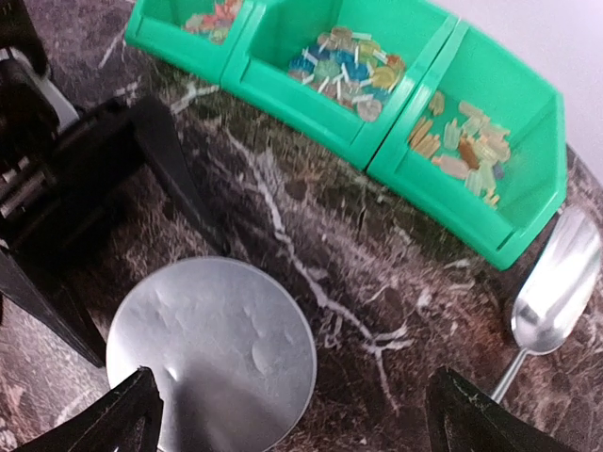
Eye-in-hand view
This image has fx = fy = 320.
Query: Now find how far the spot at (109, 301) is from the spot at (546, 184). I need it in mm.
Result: approx 296 mm
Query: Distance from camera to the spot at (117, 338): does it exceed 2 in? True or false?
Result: True.
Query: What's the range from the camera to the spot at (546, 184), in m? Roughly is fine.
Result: The spot at (546, 184) sits about 0.17 m away.
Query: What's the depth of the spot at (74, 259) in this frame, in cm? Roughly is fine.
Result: Roughly 18 cm.
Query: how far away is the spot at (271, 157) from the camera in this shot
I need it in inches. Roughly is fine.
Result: About 9 in from the camera.
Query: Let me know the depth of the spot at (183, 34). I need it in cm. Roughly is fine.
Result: Maybe 21 cm.
